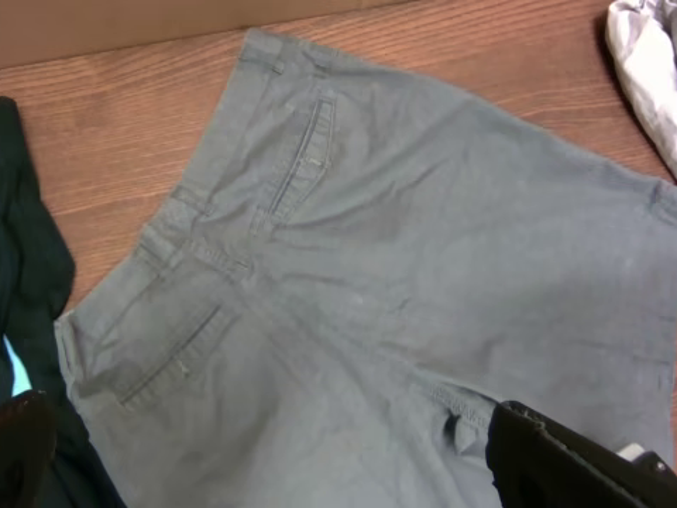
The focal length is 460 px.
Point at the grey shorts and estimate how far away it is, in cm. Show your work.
Location: (402, 265)
Edges: (129, 255), (673, 365)
Size in pixels = √((673 − 129)² + (365 − 255)²) = 555 px
Real size ≈ 55.2 cm
Distance = focal length × real size ÷ size in pixels = 460 × 55.2 ÷ 555 = 45.8 cm
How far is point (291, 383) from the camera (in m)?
0.436
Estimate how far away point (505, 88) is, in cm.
49.5
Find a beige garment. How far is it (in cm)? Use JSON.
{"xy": [665, 33], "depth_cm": 46.9}
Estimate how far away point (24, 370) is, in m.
0.384
